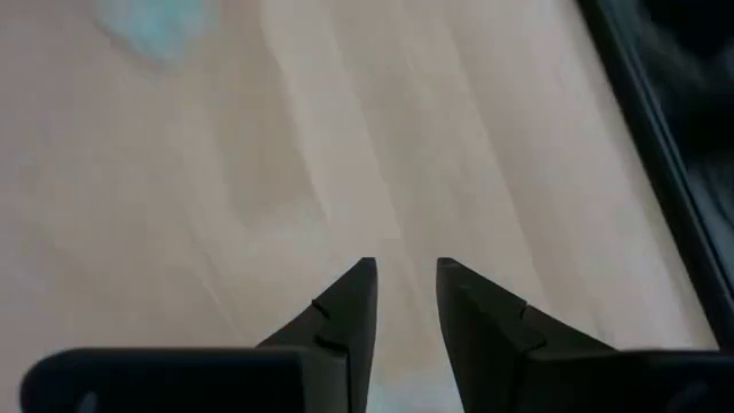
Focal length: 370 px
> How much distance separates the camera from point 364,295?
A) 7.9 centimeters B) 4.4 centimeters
A) 7.9 centimeters
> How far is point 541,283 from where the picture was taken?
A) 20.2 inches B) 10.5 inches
B) 10.5 inches
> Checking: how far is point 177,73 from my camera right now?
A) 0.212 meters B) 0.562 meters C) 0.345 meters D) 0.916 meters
A) 0.212 meters
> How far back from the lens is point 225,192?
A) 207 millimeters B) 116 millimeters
A) 207 millimeters
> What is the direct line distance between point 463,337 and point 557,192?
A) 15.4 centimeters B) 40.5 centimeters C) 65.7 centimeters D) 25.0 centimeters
D) 25.0 centimeters
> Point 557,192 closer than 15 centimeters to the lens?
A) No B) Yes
A) No
